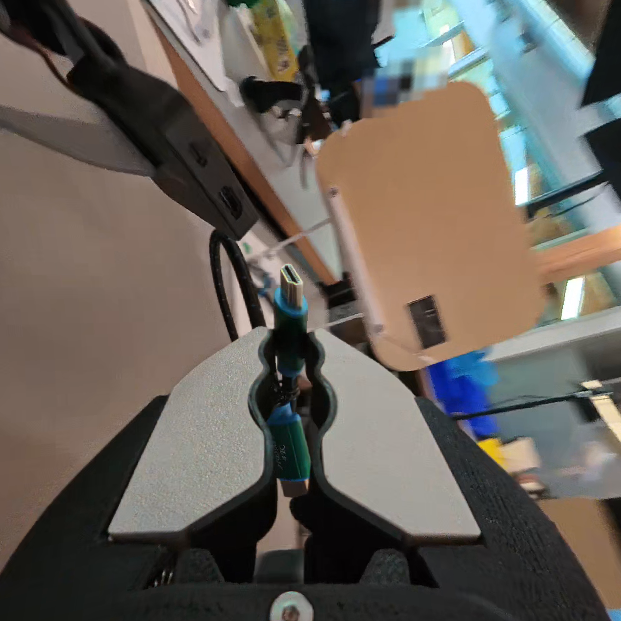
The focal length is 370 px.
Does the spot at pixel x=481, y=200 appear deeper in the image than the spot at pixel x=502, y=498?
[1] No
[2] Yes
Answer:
[2]
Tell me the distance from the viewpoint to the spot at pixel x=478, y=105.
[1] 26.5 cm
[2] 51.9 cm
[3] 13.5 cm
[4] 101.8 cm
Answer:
[2]
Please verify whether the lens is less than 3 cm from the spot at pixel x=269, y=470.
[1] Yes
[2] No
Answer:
[2]
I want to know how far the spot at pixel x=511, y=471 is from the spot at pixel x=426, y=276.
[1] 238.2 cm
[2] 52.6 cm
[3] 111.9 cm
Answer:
[1]
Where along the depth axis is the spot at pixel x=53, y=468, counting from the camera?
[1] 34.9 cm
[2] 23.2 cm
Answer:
[2]
